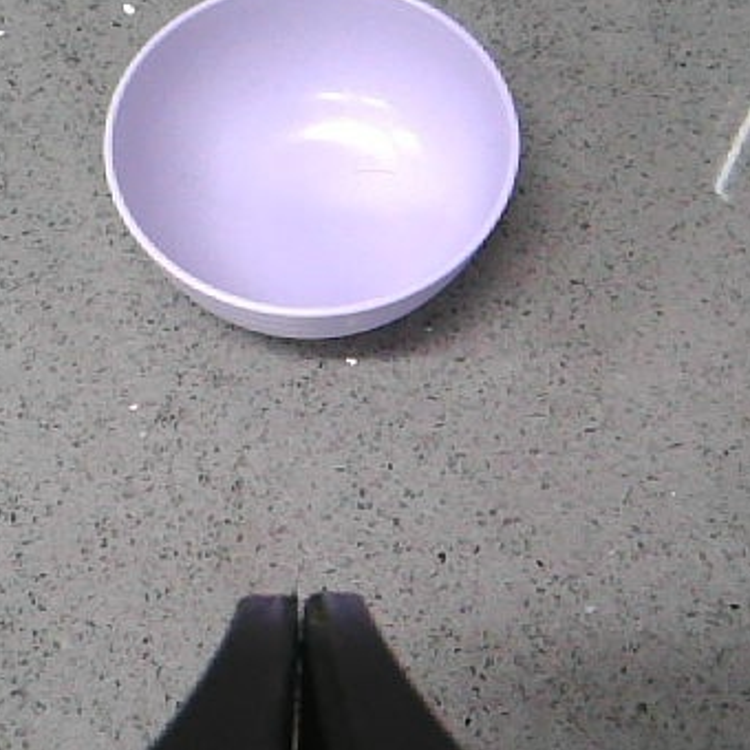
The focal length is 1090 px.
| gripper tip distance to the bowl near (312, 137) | 0.307m |
